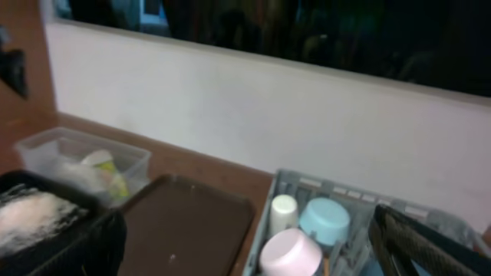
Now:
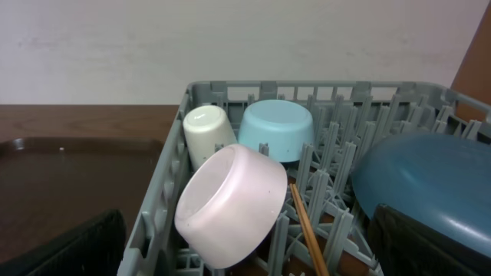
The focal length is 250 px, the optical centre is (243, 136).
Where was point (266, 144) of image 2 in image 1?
[315, 232]
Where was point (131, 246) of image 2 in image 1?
[247, 266]
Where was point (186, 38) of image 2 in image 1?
[281, 133]
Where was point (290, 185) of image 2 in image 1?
[324, 259]
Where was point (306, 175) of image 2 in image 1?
[335, 258]
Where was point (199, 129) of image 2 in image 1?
[280, 210]
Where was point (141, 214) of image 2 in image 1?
[251, 253]
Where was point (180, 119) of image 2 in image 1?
[270, 199]
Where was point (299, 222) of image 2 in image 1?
out of view
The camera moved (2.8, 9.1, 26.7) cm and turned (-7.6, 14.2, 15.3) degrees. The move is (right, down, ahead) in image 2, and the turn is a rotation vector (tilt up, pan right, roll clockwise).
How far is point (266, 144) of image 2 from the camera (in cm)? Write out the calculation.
Match in image 1: (315, 232)
Lens distortion: small
With the camera's turn undone = (315, 232) rotated by (7.6, -14.2, -15.3) degrees = (267, 180)
Shift in y = 180 - 144 = 36 px
Pixels from centre = 180 - 136 = 44 px
Depth = (focal length × move down - pixels from centre × move ahead) / shift = (250 × 9.1 - 44 × 26.7) / 36 = (2275 - 1174.8) / 36 = 1100.2 / 36 = 30.6 cm
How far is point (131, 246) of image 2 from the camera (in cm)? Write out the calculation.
Match in image 1: (247, 266)
Lens distortion: small
With the camera's turn undone = (247, 266) rotated by (7.6, -14.2, -15.3) degrees = (215, 230)
Shift in x = 215 - 131 = 84 px
Pixels from centre = 215 - 243 = -28 px
Depth = (focal length × move right - pixels from centre × move ahead) / shift = (250 × 2.8 - (-28) × 26.7) / 84 = (700 - (-747.6)) / 84 = 1447.6 / 84 = 17.2 cm
